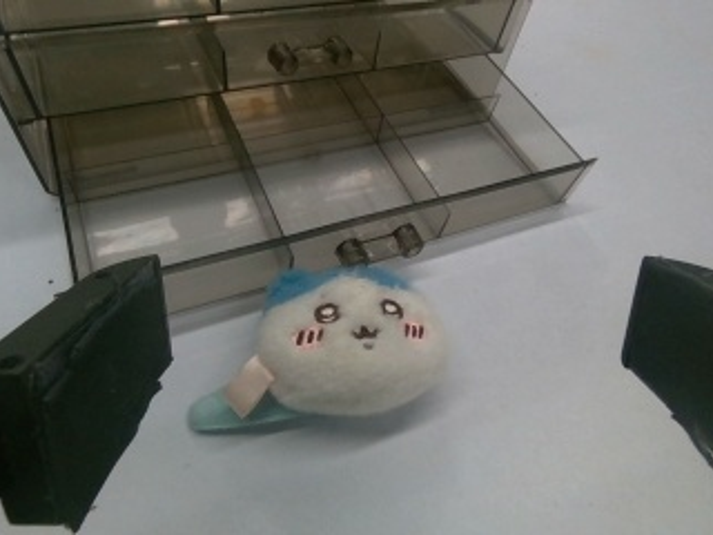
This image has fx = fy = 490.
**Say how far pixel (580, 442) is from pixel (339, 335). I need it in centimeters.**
Around 9.8 centimeters.

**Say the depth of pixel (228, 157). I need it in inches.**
Around 9.1 inches.

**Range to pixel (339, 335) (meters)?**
Around 0.150 meters.

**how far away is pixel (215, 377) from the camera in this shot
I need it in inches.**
Around 6.7 inches.

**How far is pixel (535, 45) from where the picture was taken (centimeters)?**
Around 35.2 centimeters.

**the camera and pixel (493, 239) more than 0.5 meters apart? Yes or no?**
No.

